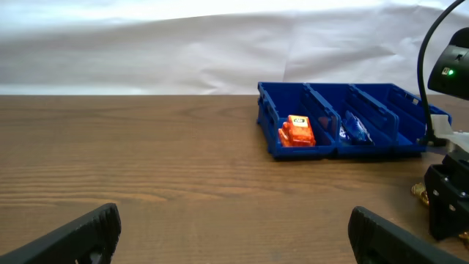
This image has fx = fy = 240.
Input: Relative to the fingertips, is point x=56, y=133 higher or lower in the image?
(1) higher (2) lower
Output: (1)
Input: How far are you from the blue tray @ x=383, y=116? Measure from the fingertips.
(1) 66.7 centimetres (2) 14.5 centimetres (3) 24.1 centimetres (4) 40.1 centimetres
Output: (4)
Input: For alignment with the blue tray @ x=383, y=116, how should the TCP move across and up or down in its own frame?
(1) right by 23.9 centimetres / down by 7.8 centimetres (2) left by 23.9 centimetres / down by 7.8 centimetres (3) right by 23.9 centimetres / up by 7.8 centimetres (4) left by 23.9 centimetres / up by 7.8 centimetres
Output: (1)
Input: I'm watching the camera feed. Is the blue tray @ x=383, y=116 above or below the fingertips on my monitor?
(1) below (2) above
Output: (2)
